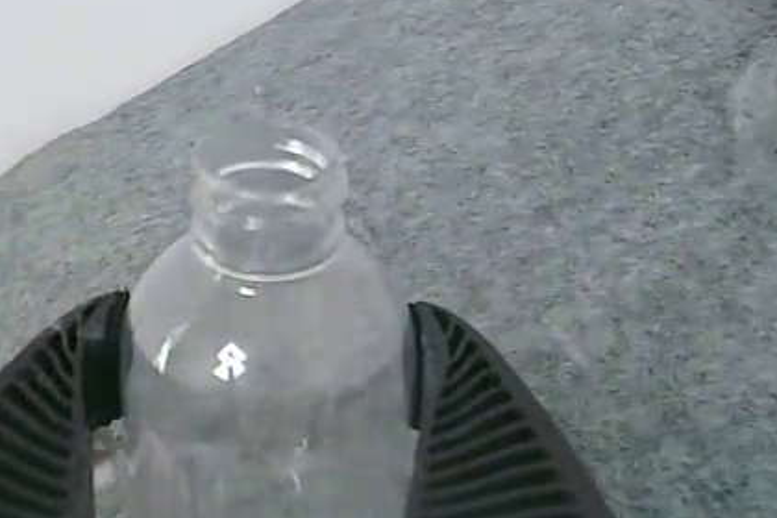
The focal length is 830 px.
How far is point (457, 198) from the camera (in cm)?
35.0
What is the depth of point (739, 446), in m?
0.234
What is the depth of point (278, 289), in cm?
11.3
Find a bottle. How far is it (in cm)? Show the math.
Position in the image: (267, 407)
Edges: (130, 359), (404, 359)
Size in pixels = 404 - 130 = 274 px
True size: about 3.9 cm
Depth = focal length * true size / size in pixels = 830 * 3.9 / 274 = 11.8 cm
